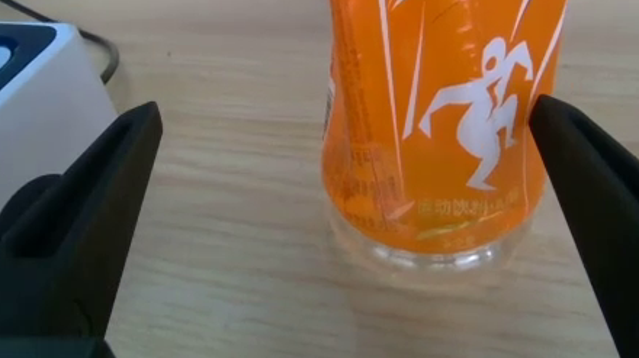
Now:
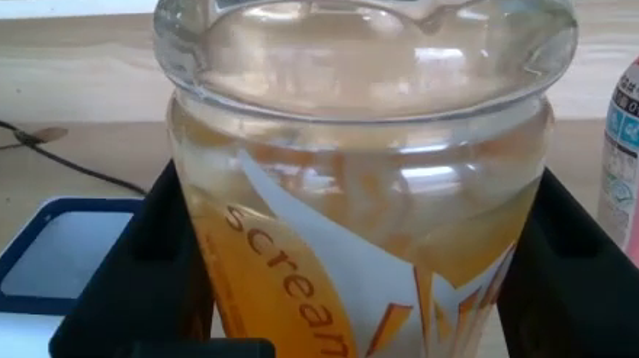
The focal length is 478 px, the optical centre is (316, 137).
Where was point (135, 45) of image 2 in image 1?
out of view
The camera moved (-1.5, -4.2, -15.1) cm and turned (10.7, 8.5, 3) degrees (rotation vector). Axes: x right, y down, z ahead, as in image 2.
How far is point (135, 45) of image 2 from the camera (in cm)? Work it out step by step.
Match in image 1: out of view, so can't triangulate
Estimated depth ~ 51.1 cm
